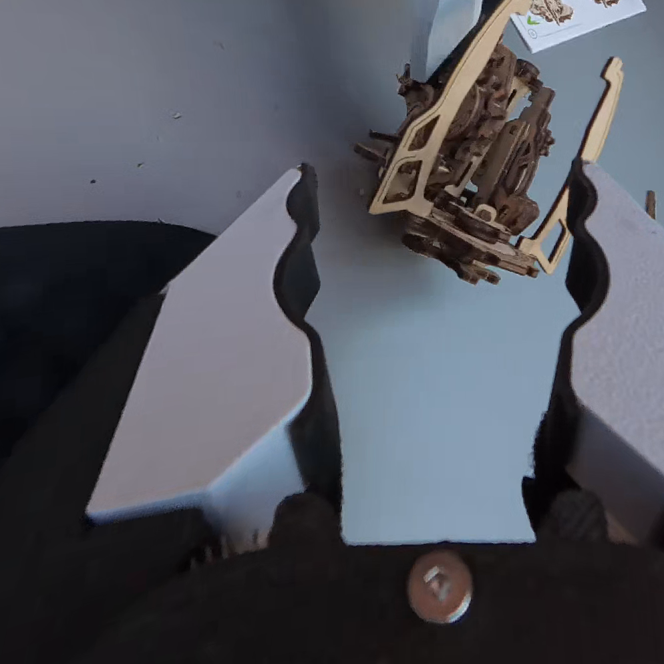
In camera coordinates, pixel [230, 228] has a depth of 11.1 centimetres.
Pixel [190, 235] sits 16.6 centimetres from the camera.
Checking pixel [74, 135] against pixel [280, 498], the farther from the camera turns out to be pixel [74, 135].
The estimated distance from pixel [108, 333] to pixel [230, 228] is 5.8 centimetres.
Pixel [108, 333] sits 15.3 centimetres from the camera.
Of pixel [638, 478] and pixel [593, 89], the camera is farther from pixel [593, 89].
